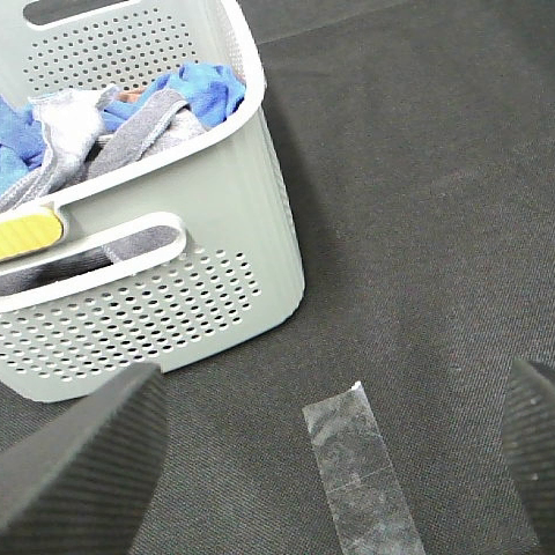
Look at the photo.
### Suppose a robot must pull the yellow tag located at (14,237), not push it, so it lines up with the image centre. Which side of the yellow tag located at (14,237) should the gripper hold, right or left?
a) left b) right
b)

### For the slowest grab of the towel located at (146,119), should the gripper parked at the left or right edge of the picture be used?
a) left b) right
b)

